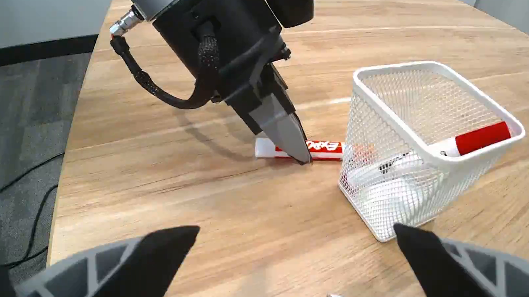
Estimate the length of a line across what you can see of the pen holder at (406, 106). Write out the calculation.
True size ≈ 13.3 cm
Edge pixels: (343, 192), (466, 79)
Size in pixels = sqrt((466 - 343)^2 + (192 - 79)^2) = 167 px
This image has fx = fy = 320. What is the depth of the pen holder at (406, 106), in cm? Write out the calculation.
Distance from the camera = focal length * true size / size in pixels = 320 * 13.3 / 167 = 25.5 cm
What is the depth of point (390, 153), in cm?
20.2
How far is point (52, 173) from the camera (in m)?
1.125
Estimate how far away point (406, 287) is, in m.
0.226
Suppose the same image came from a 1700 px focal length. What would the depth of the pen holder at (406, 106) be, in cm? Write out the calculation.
Distance from the camera = focal length * true size / size in pixels = 1700 * 13.3 / 167 = 135.4 cm
